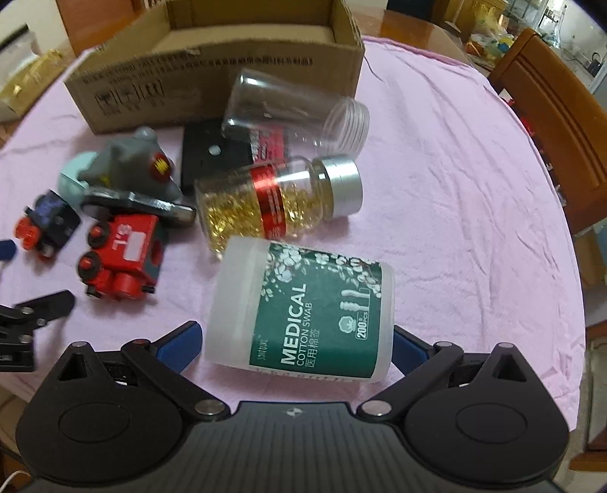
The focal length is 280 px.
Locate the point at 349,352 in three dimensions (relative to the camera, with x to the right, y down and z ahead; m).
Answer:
(0.024, 0.038, 0.116)

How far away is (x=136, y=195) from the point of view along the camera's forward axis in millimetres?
150

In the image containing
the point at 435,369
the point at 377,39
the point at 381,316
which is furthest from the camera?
the point at 377,39

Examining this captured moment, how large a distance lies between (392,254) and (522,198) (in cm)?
18.0

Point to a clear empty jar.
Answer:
(296, 110)

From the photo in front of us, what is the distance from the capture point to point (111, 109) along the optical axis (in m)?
0.193

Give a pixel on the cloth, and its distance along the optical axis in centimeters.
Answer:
(455, 190), 21.3 centimeters

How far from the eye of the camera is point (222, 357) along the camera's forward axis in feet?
0.365

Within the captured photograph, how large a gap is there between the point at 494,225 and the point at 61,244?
357mm

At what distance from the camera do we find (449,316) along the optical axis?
16.9 cm

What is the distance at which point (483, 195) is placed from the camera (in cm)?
21.3

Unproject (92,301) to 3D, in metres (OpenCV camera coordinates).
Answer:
(-0.140, 0.026, 0.159)

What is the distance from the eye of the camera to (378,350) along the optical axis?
11.8 cm

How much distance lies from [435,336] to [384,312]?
68mm

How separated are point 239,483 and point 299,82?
0.244m

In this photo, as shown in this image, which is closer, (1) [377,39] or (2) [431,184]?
(2) [431,184]

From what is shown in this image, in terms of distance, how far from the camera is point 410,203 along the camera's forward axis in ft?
0.668

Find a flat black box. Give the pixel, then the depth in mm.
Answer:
(207,152), 190 mm

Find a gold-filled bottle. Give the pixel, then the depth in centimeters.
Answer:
(281,201), 15.3 centimeters

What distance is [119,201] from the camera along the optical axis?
14.5 centimetres

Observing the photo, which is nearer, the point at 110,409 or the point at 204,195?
the point at 110,409
